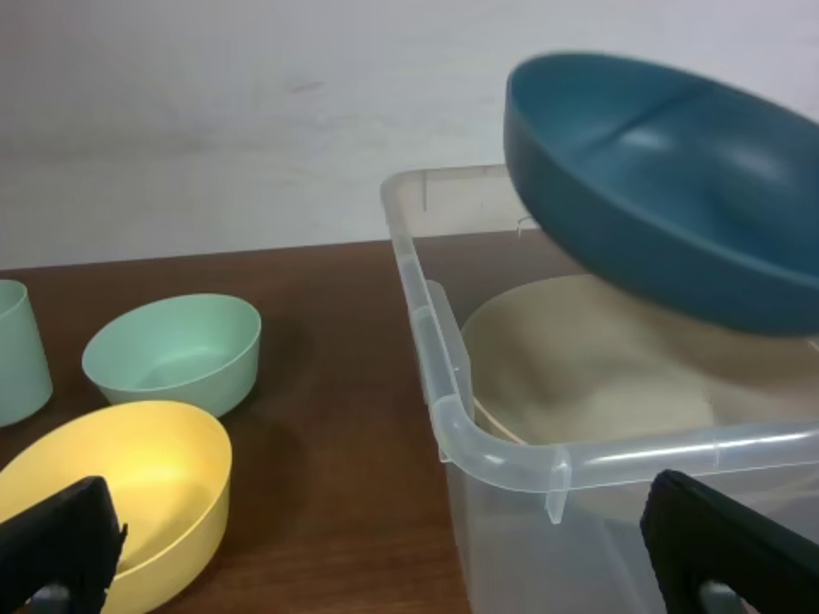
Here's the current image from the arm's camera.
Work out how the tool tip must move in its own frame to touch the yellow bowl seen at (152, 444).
Using the gripper's own axes, the move from the fingertips to the yellow bowl seen at (152, 444) is 135 millimeters to the left, 137 millimeters down and 179 millimeters forward.
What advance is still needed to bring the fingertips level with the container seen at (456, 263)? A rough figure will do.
For the fingertips to be even with the container seen at (456, 263), the arm must advance 308 millimeters.
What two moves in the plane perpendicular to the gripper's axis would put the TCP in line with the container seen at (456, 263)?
The sideways and vertical offset from the gripper's axis to the container seen at (456, 263) is 50 millimeters to the right and 77 millimeters down.
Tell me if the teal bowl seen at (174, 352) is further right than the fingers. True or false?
false
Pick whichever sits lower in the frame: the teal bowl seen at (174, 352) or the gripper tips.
The gripper tips are lower in the frame.
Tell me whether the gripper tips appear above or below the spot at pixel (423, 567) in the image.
The gripper tips appear above the spot at pixel (423, 567) in the image.
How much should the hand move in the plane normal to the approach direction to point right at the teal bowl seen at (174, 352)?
In the gripper frame, pointing the fingers straight at the teal bowl seen at (174, 352) calls for a shift of 163 millimeters to the left and 145 millimeters down.
